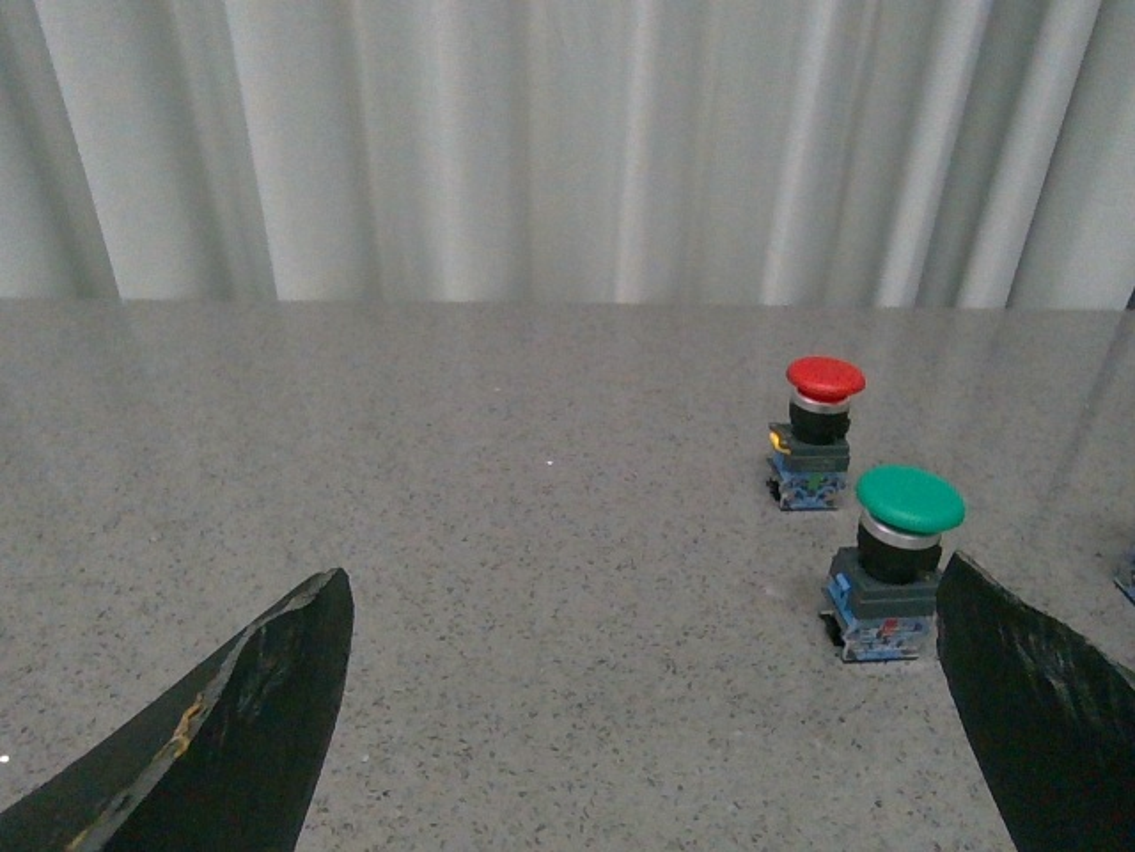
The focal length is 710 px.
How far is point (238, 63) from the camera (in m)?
0.561
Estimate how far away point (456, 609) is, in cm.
31.0
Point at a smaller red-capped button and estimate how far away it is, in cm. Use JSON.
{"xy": [825, 380], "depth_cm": 34.6}
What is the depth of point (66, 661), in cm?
28.3
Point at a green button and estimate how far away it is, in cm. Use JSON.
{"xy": [908, 497], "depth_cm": 26.0}
